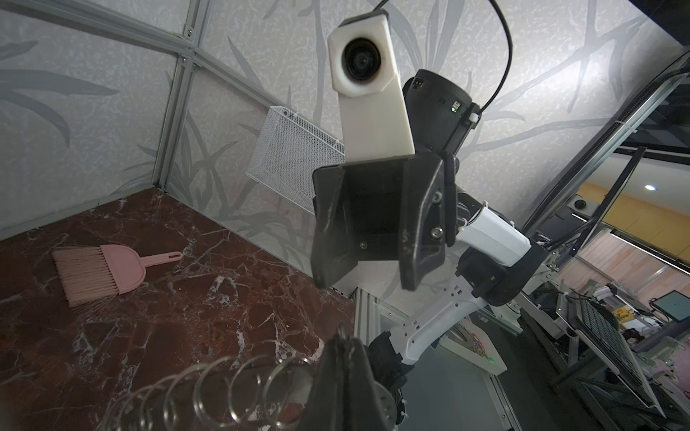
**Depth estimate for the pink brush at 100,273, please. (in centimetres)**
It's roughly 46.0 centimetres from the lens.

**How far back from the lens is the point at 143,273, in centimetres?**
Maybe 50.4 centimetres.

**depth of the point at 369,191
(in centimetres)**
Somewhere near 16.6 centimetres.

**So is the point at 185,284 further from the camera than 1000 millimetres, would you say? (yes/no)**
no

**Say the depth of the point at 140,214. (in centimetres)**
Estimated at 62.1 centimetres.

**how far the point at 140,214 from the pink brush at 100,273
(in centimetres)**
Close to 20.0 centimetres.

